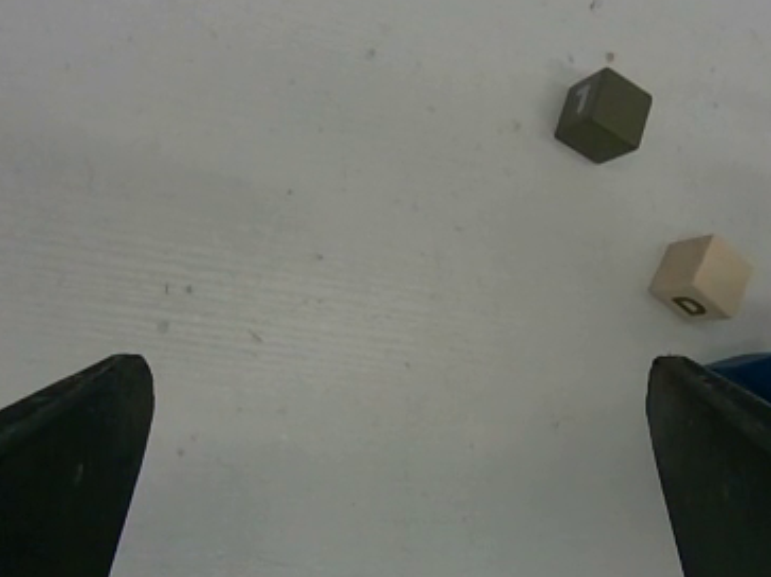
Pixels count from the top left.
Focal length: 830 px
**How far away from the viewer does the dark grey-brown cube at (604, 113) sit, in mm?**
Roughly 371 mm.

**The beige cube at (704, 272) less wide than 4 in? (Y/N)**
Y.

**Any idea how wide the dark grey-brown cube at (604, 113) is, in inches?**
Roughly 1.6 in.

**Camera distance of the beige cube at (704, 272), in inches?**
Roughly 15.2 in.

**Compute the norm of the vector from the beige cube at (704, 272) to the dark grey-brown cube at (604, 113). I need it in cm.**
Roughly 8.8 cm.

